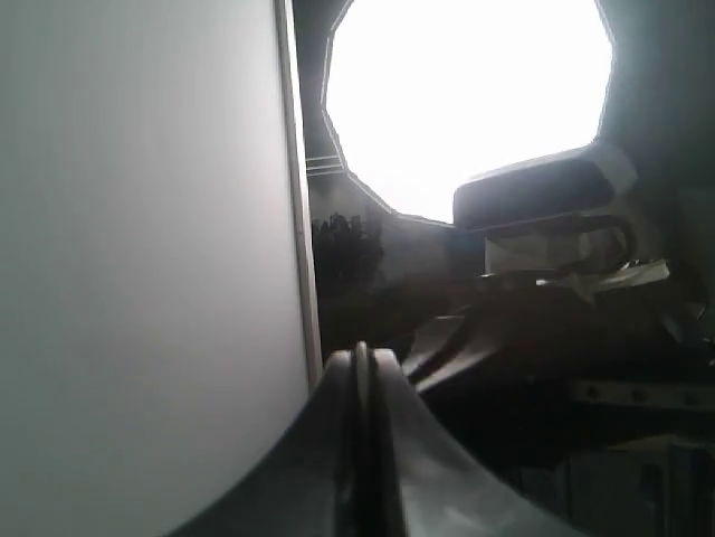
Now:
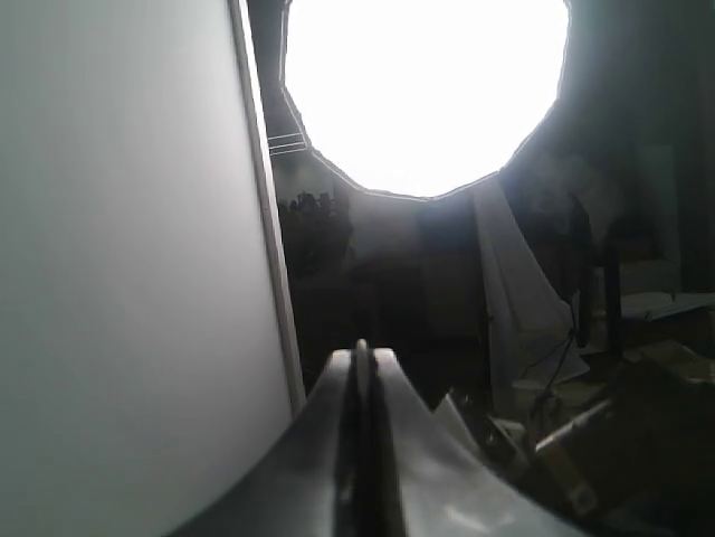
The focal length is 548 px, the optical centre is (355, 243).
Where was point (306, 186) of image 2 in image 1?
[339, 207]
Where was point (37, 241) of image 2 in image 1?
[82, 242]
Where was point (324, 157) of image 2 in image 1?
[359, 179]
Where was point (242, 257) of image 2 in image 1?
[273, 272]
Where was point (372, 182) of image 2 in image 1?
[405, 209]
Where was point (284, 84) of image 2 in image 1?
[325, 107]
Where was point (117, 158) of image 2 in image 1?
[163, 168]
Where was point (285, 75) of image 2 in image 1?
[326, 99]
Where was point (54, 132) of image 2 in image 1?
[106, 140]
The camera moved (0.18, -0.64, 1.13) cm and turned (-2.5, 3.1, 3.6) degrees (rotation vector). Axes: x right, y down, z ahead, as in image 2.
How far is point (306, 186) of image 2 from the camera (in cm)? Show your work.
Same point in image 1: (339, 207)
Lens distortion: small
With the camera's turn undone = (339, 207) rotated by (2.5, -3.1, -3.6) degrees = (306, 185)
Shift in y = 185 - 186 = -1 px, too small to triangulate
Estimated depth ≈ 321.2 cm
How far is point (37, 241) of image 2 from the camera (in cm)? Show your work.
Same point in image 1: (82, 242)
Lens distortion: small
With the camera's turn undone = (82, 242) rotated by (2.5, -3.1, -3.6) degrees = (44, 236)
Shift in x = 44 - 37 = 7 px, too small to triangulate
Estimated depth ≈ 74.8 cm
